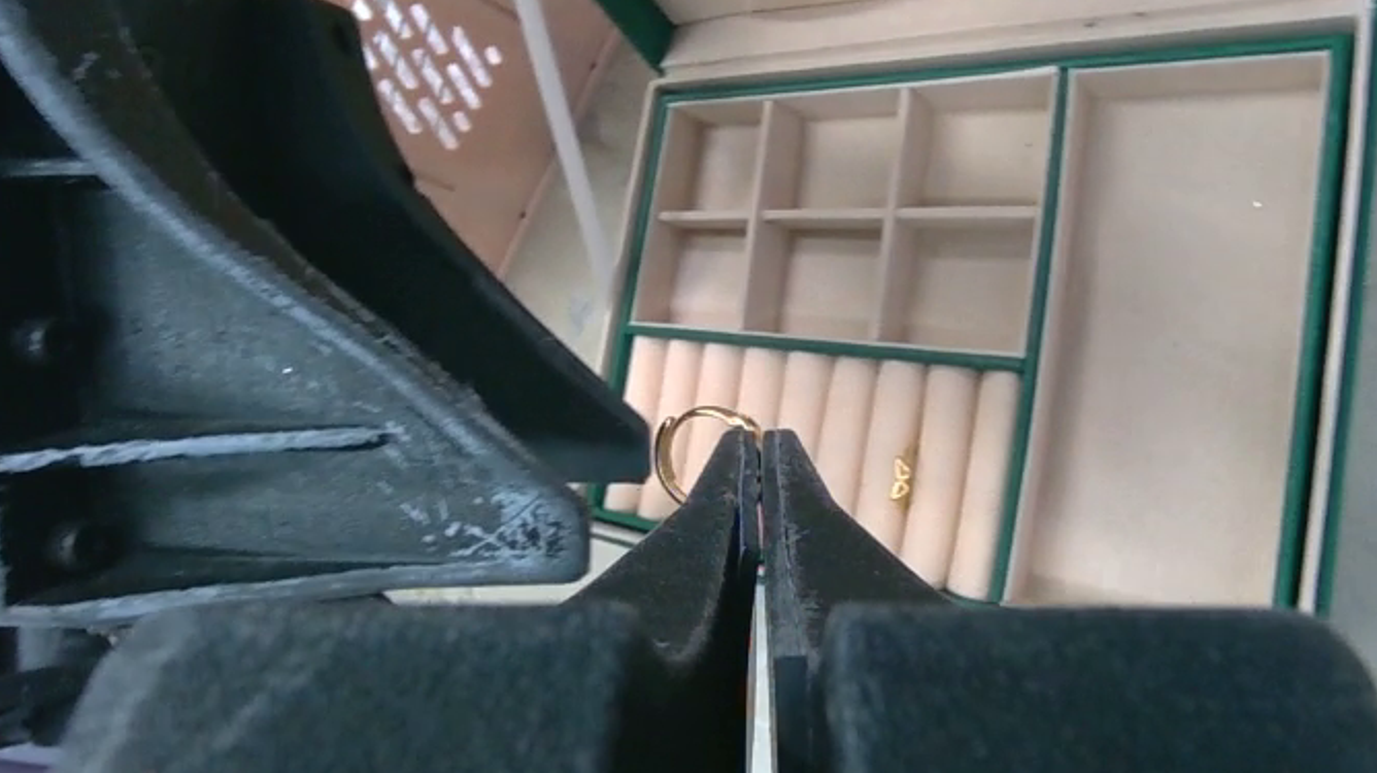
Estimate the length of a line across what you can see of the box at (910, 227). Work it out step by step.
Actual size ≈ 22.3 cm
Edges: (627, 227), (1363, 227)
Size in the image = 1363 - 627 = 736 px
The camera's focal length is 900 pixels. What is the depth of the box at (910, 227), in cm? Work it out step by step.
Distance = focal length × actual size / size in the image = 900 × 22.3 / 736 = 27.3 cm
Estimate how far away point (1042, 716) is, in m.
0.031
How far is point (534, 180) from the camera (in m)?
0.436
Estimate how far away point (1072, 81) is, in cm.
24.6
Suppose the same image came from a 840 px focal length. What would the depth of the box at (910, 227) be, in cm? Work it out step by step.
Distance = focal length × actual size / size in the image = 840 × 22.3 / 736 = 25.5 cm
